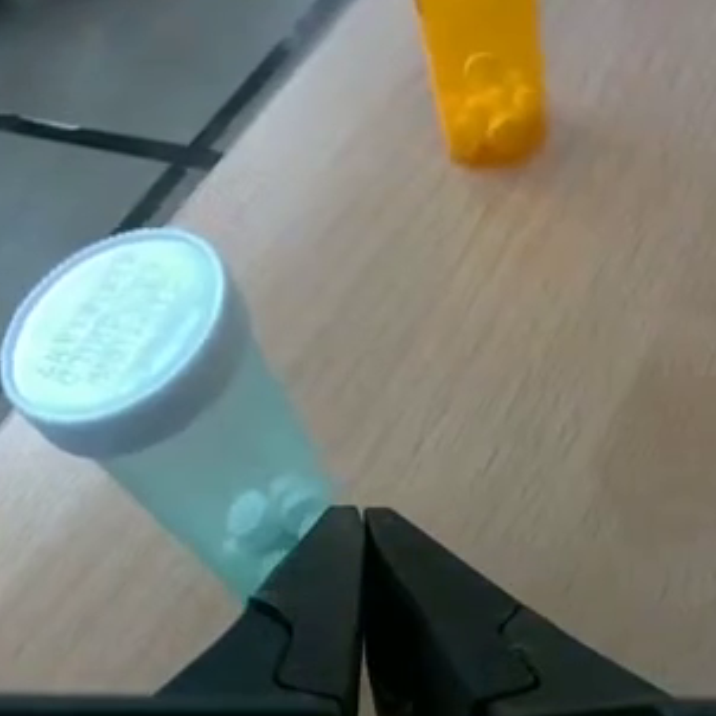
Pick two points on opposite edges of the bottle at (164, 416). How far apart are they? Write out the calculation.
Actual size ≈ 2.3 cm
Edges: (111, 478), (248, 320)
Apparent size = √((248 − 111)² + (478 − 320)²) = 209 px
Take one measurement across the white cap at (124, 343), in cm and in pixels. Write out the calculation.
Actual size ≈ 2.4 cm
Edges: (40, 428), (215, 254)
Apparent size = √((215 − 40)² + (428 − 254)²) = 247 px
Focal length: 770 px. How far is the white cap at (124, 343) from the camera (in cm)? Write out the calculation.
Depth = focal length × actual size ÷ apparent size = 770 × 2.4 ÷ 247 = 7.5 cm
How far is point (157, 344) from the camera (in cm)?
7.4
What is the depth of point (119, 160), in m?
2.044
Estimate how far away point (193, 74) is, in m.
2.174
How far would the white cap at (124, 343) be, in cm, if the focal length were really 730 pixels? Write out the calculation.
Depth = focal length × actual size ÷ apparent size = 730 × 2.4 ÷ 247 = 7.1 cm
